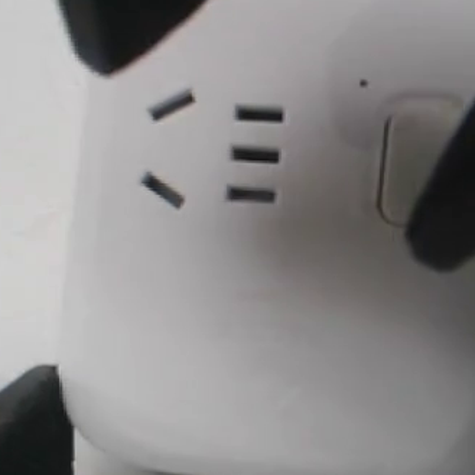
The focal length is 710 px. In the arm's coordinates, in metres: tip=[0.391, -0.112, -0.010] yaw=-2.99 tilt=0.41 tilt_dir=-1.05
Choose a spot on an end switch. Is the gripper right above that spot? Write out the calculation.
End switch: pixel (399, 156)
Where the gripper would land: (286, 444)
Gap right in the image ≈ 0.018 m
Gap up in the image ≈ 0.046 m
Image right, in the arm's axes = (cos(yaw), sin(yaw)) = (cos(-2.99), sin(-2.99)) = (-0.989, -0.151)
Image up, in the arm's axes = (-sin(yaw), cos(yaw)) = (0.151, -0.989)
Move = gap right · image right + gap up · image up = 0.018 · (-0.989, -0.151) + 0.046 · (0.151, -0.989) = (-0.011, -0.048) m
New position = tip + move = (0.391, -0.112) + (-0.011, -0.048) = (0.380, -0.160) m
Distance to move = √((-0.011)² + (-0.048)²) = 0.049 m
Lined up (within 0.02 m)? 0.049 ≥ 0.02, so no
